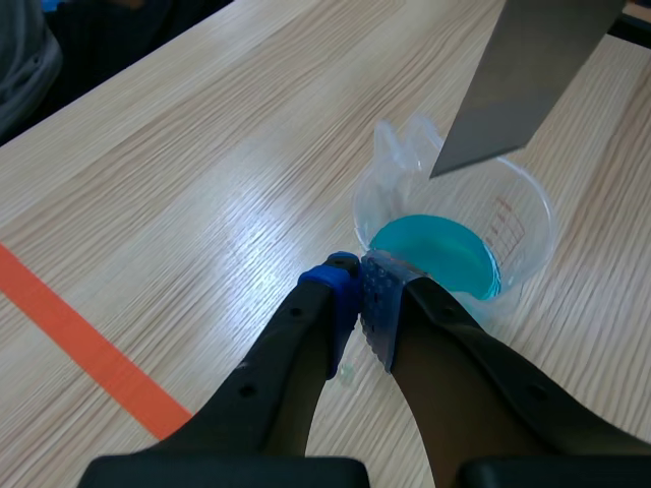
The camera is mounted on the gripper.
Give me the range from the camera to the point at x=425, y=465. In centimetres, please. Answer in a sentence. The estimated depth of the point at x=425, y=465 from the camera is 21.1 centimeters.
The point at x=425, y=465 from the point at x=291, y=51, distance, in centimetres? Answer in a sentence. Measured in 3D, the distance from the point at x=425, y=465 to the point at x=291, y=51 is 36.6 centimeters.
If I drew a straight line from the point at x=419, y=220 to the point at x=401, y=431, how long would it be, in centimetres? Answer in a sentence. The real-world distance between the point at x=419, y=220 and the point at x=401, y=431 is approximately 12.4 centimeters.
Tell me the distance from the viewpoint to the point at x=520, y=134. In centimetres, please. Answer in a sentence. The point at x=520, y=134 sits 14.6 centimeters from the camera.
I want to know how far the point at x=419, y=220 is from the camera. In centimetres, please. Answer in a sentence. In camera coordinates, the point at x=419, y=220 has a depth of 24.9 centimeters.
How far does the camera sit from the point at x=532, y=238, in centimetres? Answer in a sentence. The range from the camera to the point at x=532, y=238 is 19.3 centimeters.
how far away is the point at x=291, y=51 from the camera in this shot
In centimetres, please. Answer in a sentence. The estimated depth of the point at x=291, y=51 from the camera is 38.7 centimeters.
